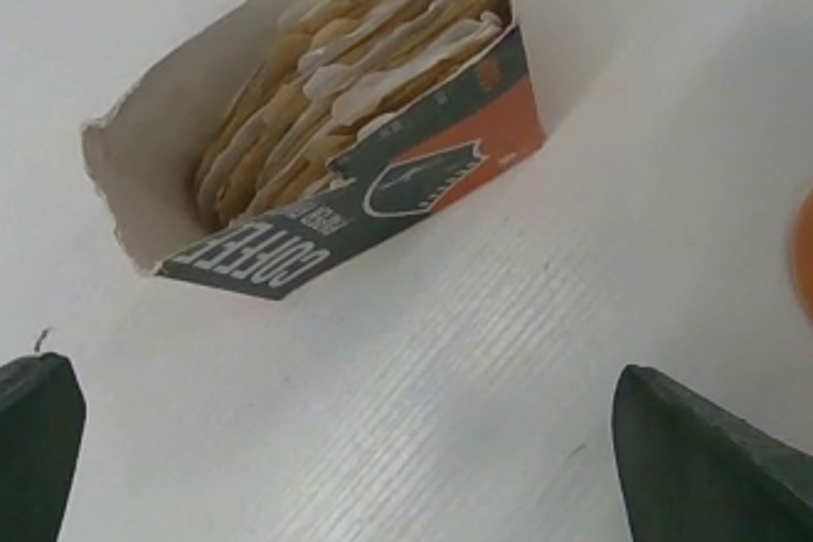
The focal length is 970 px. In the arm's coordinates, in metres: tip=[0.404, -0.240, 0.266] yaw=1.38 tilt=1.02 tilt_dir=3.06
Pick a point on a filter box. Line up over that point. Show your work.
Filter box: pixel (400, 176)
Spot straight below the gripper: (483, 384)
Error right in the picture ≈ -0.023 m
Error up in the picture ≈ 0.072 m
Picture right, in the arm's axes = (cos(yaw), sin(yaw)) = (cos(1.38), sin(1.38)) = (0.190, 0.982)
Picture up, in the arm's axes = (-sin(yaw), cos(yaw)) = (-0.982, 0.190)
Move = error right * picture right + error up * picture up = -0.023 * (0.190, 0.982) + 0.072 * (-0.982, 0.190) = (-0.075, -0.009) m
New position = tip + move = (0.404, -0.240) + (-0.075, -0.009) = (0.329, -0.249) m
Length of the move = sqrt((-0.075)^2 + (-0.009)^2) = 0.076 m
Already lined up (within 0.02 m)? 0.076 >= 0.02, so no
